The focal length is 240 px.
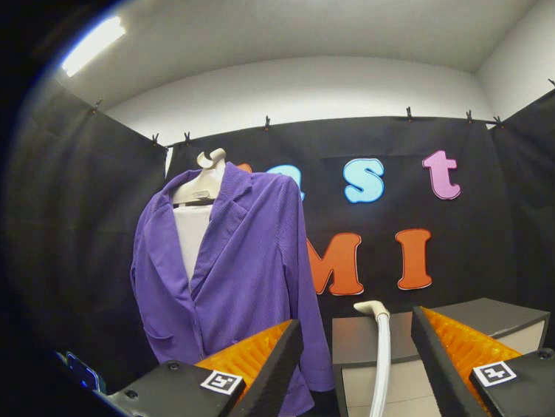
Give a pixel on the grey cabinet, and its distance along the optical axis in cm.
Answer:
(406, 391), 29.6 cm

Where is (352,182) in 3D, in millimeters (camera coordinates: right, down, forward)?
(338, -137, 1065)

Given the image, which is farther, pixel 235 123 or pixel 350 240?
pixel 235 123

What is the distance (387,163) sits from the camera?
1.049m

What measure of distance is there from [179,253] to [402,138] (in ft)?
3.771

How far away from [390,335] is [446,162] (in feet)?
3.282

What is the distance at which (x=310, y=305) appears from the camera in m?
0.425

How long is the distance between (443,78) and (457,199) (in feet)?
5.673

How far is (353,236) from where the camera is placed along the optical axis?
3.279 feet

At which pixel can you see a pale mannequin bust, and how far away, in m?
[204,182], 0.557 m

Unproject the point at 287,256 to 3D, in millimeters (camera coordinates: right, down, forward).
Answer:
(16, 97, 429)

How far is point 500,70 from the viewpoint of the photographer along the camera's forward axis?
3.602 feet

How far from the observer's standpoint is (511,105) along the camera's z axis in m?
1.087

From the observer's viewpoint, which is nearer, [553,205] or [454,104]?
[553,205]

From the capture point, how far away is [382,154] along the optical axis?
107.0cm

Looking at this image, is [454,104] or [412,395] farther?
[454,104]

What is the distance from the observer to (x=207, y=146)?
140.9 centimetres

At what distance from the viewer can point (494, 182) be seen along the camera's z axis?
84.8cm

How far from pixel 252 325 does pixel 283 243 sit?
184 mm
